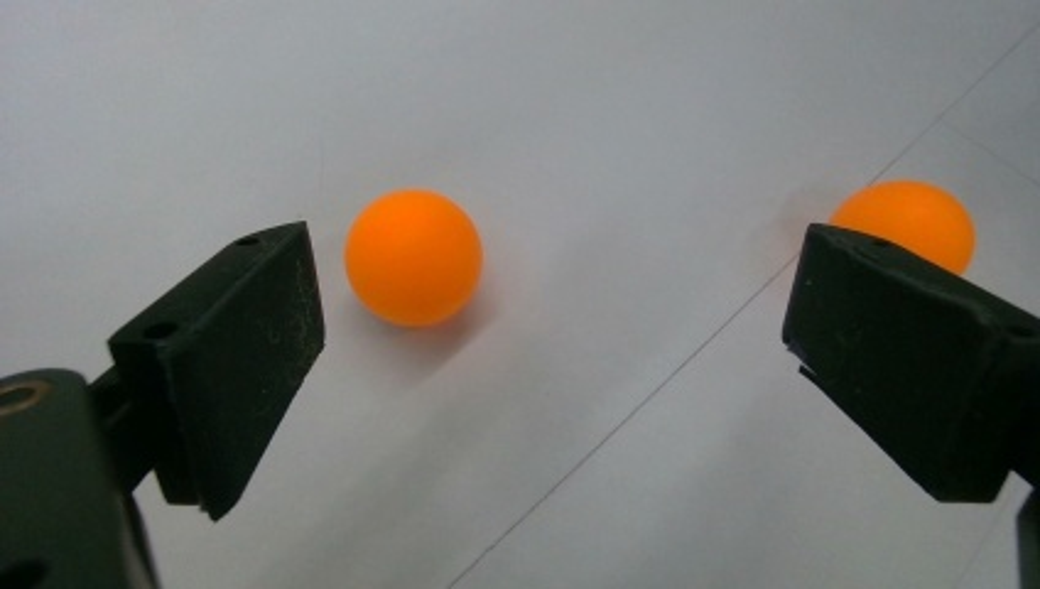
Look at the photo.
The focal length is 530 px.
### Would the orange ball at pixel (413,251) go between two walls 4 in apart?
Yes

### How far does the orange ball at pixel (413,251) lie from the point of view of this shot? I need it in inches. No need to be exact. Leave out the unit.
6

